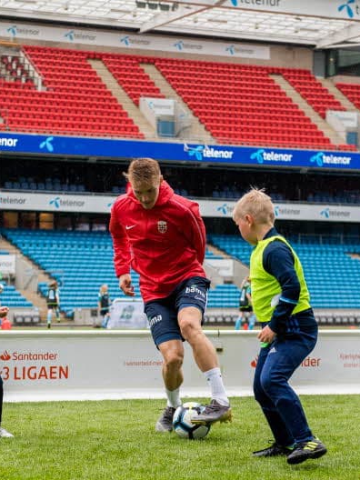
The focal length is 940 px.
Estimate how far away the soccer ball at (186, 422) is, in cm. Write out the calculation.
Opposite edges: (172, 424), (210, 424)
Real size ≈ 29.4 cm
Apparent size = 210 - 172 = 38 px
Distance from the camera = focal length × real size / apparent size = 940 × 29.4 / 38 = 727.3 cm
